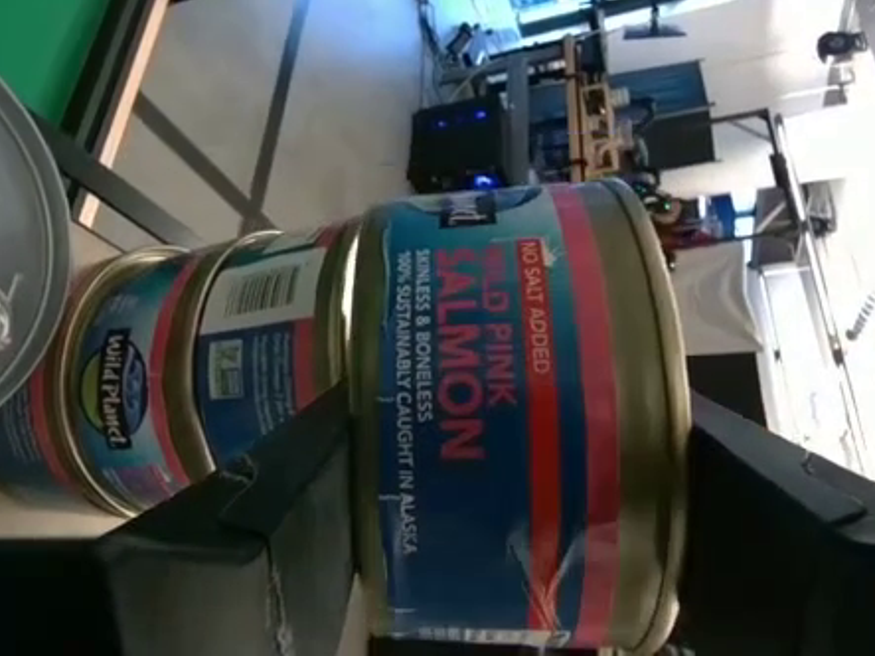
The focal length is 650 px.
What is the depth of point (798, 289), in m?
4.253
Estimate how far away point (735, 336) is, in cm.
463.3
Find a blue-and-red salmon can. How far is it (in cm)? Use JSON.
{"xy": [522, 390], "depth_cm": 8.6}
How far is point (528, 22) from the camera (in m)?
4.462
